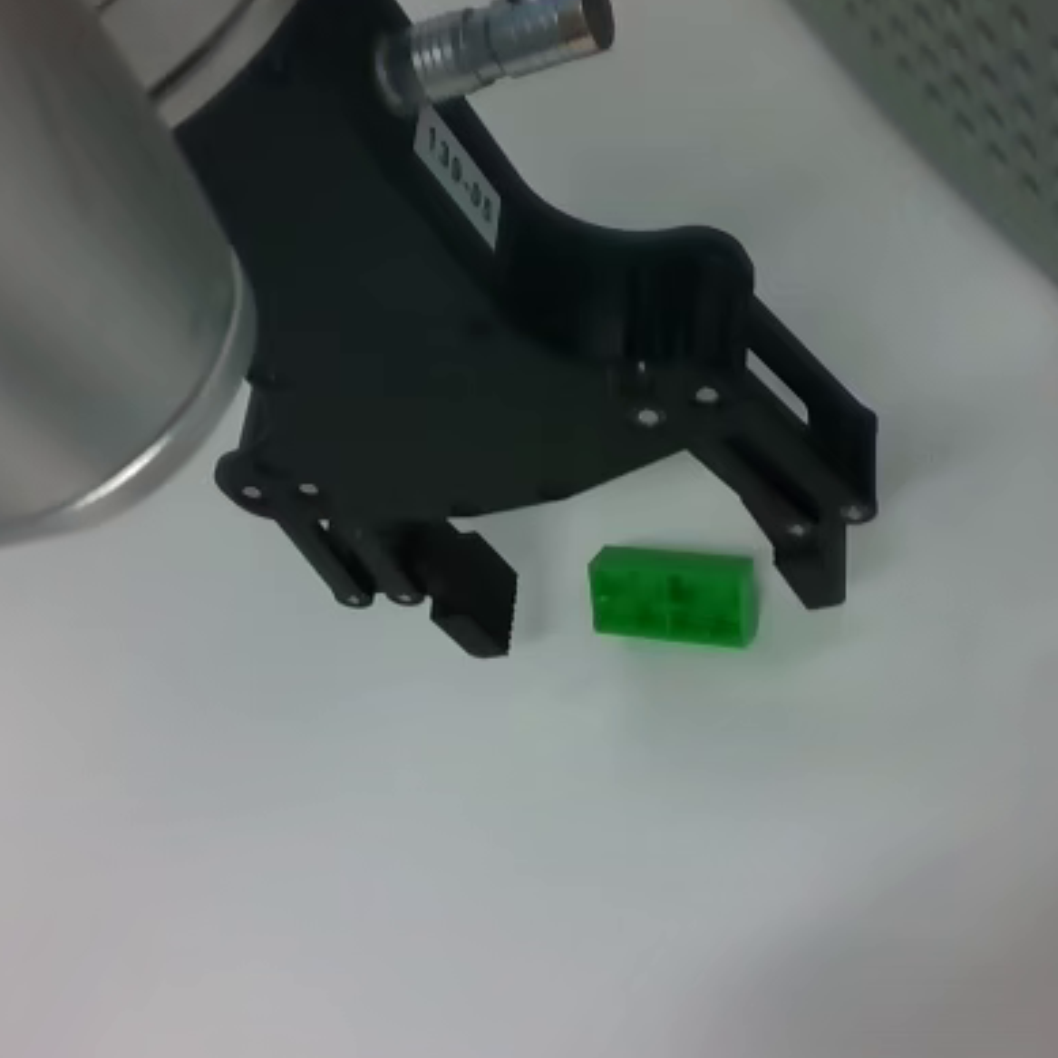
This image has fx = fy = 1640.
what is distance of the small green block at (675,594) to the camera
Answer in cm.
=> 32.1 centimetres
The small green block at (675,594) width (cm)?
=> 1.8 centimetres
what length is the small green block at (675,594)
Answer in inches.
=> 1.3 inches
